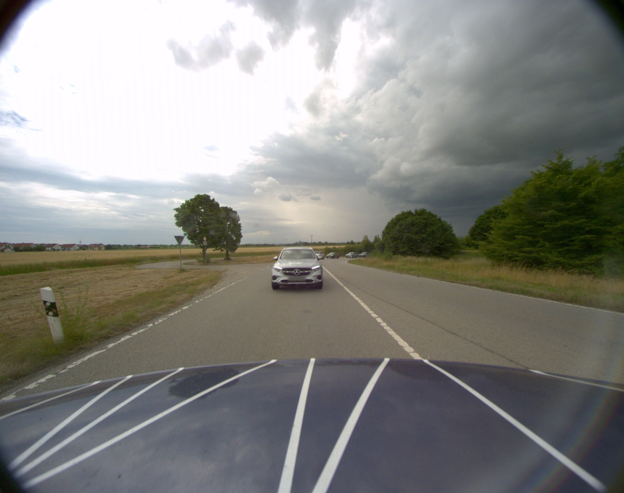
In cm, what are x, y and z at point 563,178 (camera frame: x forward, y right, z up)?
(1214, 1386, 388)

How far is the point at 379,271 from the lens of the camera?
669 inches

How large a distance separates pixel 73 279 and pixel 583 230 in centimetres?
2901

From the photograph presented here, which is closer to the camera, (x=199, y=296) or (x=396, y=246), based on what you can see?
(x=199, y=296)

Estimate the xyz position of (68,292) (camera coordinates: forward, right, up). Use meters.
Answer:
(9.77, -10.89, -1.94)

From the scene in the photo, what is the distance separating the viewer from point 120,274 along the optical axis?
15.9 meters

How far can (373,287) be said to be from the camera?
9.33 metres

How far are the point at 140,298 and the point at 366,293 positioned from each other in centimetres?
795

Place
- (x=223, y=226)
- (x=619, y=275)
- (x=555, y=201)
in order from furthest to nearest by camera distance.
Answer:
(x=223, y=226)
(x=555, y=201)
(x=619, y=275)

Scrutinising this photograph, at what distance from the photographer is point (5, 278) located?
13.9m

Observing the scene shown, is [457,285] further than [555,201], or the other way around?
[555,201]

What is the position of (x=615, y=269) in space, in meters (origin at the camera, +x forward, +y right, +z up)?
(9.55, 13.18, -0.90)

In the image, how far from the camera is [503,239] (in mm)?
14331

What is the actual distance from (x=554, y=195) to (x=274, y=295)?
15666 millimetres

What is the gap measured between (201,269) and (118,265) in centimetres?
1330

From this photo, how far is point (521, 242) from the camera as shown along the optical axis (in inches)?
518

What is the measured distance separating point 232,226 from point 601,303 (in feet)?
108

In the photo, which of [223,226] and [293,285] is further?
[223,226]

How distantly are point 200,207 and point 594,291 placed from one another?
105 feet

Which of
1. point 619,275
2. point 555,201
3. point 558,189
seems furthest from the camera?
point 555,201

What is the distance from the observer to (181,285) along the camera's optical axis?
404 inches

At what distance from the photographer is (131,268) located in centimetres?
2179

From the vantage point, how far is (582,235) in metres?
11.8
